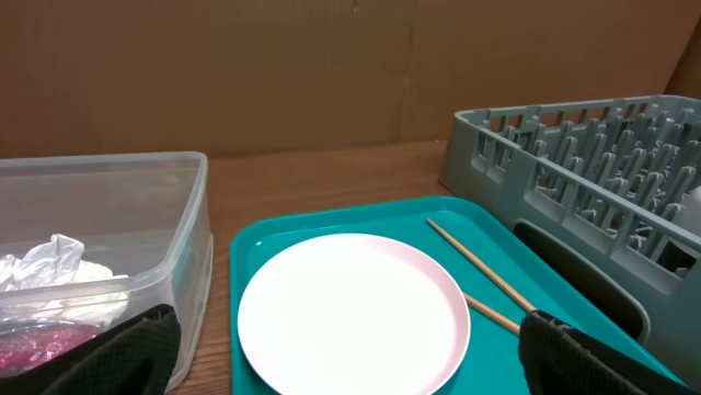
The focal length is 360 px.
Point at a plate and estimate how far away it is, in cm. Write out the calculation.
Position in the image: (354, 316)
Edges: (238, 315), (468, 312)
Apparent size = sqrt((468 - 238)^2 + (315 - 312)^2) = 230 px
True size ≈ 18.5 cm
Depth = focal length * true size / apparent size = 360 * 18.5 / 230 = 29.0 cm
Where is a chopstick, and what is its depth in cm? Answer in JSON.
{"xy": [497, 280], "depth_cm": 34.7}
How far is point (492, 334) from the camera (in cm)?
29.6
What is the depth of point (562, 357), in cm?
7.8
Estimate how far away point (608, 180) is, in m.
0.524
